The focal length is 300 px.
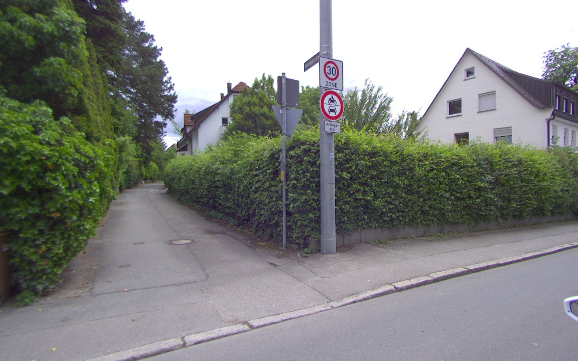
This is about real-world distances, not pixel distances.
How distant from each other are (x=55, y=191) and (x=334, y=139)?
197 inches

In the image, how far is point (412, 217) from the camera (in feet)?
25.6

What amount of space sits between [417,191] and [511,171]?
4.77 m

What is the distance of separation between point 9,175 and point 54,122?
95 centimetres

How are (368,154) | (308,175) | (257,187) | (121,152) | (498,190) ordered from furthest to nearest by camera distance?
(121,152), (498,190), (257,187), (368,154), (308,175)

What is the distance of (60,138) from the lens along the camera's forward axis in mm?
3905

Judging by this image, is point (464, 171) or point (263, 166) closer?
point (263, 166)

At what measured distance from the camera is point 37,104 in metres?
3.88

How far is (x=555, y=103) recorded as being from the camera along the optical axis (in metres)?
23.4

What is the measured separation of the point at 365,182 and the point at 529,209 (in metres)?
8.74

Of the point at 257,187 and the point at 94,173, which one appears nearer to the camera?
the point at 94,173

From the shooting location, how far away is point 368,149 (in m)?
6.98

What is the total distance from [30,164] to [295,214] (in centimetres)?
428

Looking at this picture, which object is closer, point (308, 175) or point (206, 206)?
point (308, 175)

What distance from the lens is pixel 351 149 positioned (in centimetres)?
664

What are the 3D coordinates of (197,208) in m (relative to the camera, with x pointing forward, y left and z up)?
(13.42, 4.23, -1.15)

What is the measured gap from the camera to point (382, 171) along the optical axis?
23.0ft

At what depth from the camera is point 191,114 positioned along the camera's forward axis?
3472 cm

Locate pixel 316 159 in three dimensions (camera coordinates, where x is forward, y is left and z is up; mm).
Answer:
(6128, -521, 465)

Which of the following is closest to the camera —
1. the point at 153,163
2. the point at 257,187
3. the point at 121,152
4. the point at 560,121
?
the point at 257,187

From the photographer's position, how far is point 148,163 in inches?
2017

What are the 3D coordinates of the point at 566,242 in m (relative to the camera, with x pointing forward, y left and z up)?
(7.97, -7.39, -1.55)

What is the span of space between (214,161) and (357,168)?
611 cm
